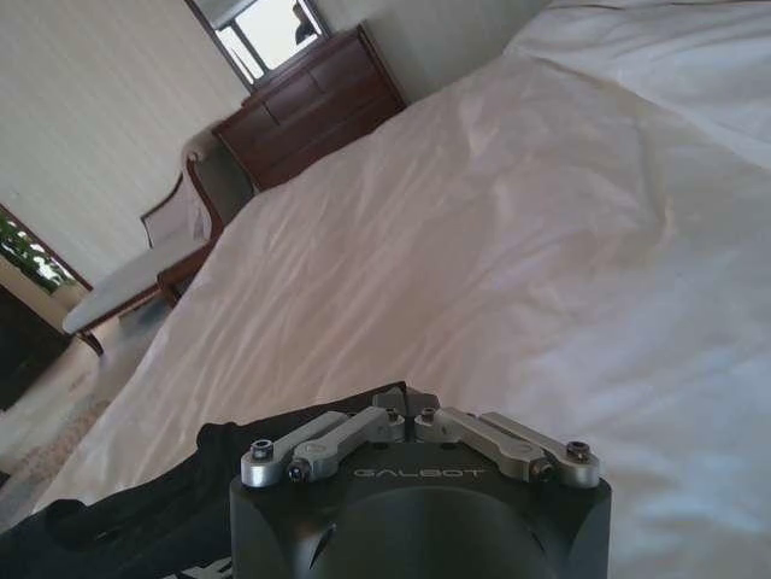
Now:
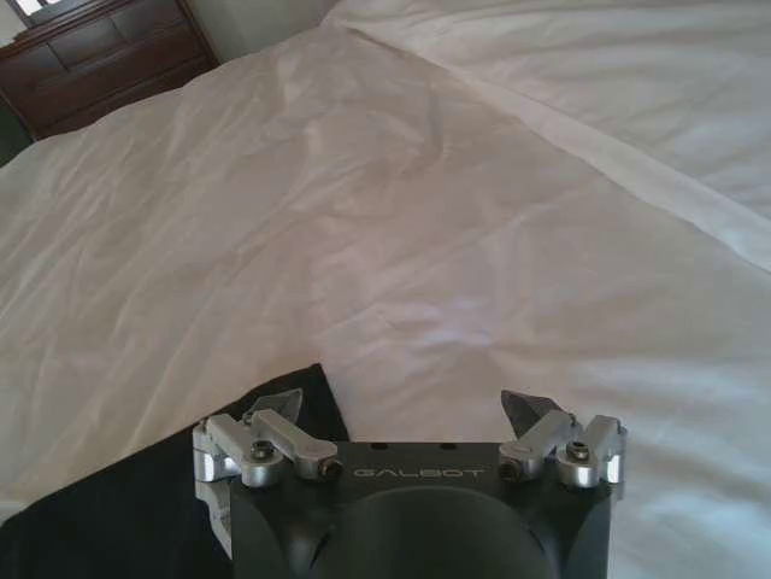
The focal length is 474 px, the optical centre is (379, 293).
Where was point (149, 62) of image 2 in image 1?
[342, 106]
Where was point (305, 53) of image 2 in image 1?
[489, 94]
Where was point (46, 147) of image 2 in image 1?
[259, 205]
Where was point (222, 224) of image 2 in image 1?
[409, 302]
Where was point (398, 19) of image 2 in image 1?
[596, 49]
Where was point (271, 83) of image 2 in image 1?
[455, 130]
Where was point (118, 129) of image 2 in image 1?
[316, 185]
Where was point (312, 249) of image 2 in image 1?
[505, 343]
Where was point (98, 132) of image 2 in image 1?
[300, 188]
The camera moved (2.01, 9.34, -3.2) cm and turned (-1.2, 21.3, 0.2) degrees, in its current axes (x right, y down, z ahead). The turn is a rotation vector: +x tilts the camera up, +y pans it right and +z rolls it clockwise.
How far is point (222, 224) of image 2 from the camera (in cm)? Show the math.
Match in image 1: (409, 302)
Lens distortion: small
Without the rotation = (409, 302) rotated by (1.2, -21.3, -0.2) degrees = (228, 292)
Parallax in y = 292 − 224 = 68 px
Pixels from centre = 292 − 293 = -1 px
Depth = (focal length × move down − pixels from centre × move ahead) / parallax = (474 × 9.34 − (-1) × (-3.2)) / 68 = (4427.16 − 3.2) / 68 = 4423.96 / 68 = 65.1 cm
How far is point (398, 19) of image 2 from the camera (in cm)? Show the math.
Match in image 1: (596, 49)
Lens distortion: small
Without the rotation = (596, 49) rotated by (1.2, -21.3, -0.2) degrees = (407, 58)
Parallax in y = 58 − 19 = 39 px
Pixels from centre = 58 − 293 = -235 px
Depth = (focal length × move down − pixels from centre × move ahead) / parallax = (474 × 9.34 − (-235) × (-3.2)) / 39 = (4427.16 − 752) / 39 = 3675.16 / 39 = 94.2 cm
